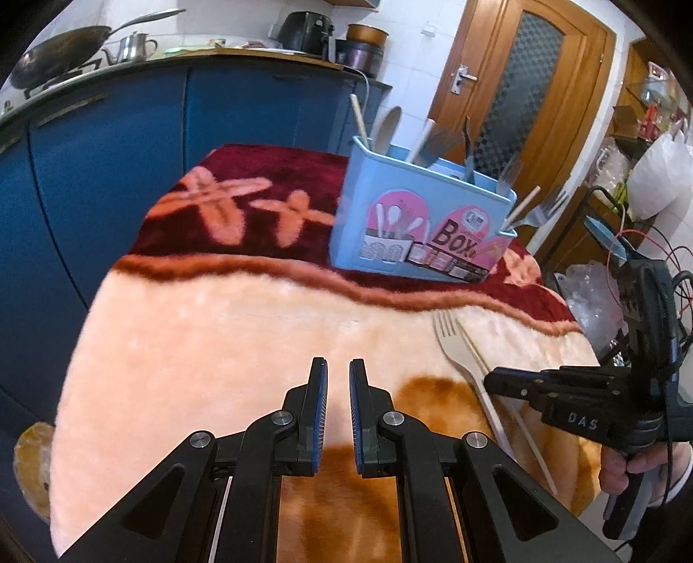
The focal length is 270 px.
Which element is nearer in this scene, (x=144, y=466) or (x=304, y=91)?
(x=144, y=466)

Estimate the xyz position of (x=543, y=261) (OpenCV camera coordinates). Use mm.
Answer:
(594, -103, 613)

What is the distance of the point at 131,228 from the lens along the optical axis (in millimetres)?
490

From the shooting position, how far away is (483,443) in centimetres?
6.1

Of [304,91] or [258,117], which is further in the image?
[304,91]

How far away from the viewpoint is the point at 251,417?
0.135 metres

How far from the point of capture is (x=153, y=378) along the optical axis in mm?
131

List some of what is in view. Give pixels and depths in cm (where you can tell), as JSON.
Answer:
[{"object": "blanket", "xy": [217, 329], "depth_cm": 16.6}, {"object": "wooden door", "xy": [519, 85]}, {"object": "box", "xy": [415, 233], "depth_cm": 21.7}, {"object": "fork", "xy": [455, 351], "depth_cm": 20.1}]

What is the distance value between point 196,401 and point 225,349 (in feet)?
0.130

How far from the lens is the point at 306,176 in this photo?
0.357 meters

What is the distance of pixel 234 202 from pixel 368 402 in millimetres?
267

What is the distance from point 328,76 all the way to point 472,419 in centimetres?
111.8

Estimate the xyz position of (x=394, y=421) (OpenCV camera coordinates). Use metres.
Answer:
(0.017, 0.039, 0.076)

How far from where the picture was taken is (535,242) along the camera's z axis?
49.22 inches

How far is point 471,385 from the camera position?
18.3cm

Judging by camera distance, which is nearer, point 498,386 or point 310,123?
point 498,386

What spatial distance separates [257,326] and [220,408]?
62 millimetres

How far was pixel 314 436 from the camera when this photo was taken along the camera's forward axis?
0.242 feet
